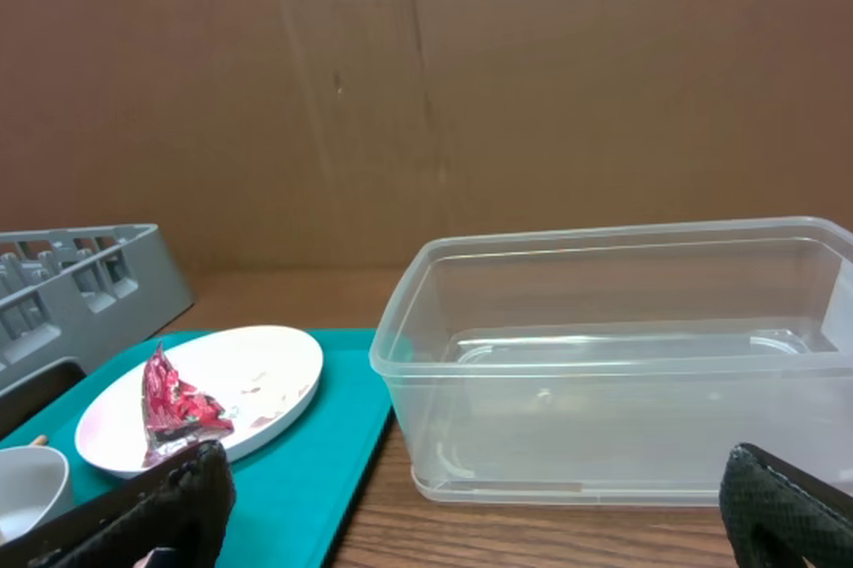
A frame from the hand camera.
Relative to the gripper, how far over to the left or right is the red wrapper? 223 millimeters to the left
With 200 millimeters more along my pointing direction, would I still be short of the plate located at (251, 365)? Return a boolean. True
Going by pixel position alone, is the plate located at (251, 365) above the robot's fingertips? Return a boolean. True
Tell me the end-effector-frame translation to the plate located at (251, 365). 206 millimeters to the left, 192 millimeters down, 321 millimeters forward
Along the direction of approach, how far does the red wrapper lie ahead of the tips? 237 millimeters
